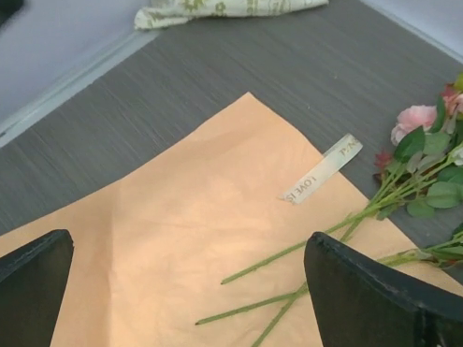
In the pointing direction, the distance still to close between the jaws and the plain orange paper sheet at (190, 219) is 244 millimeters.
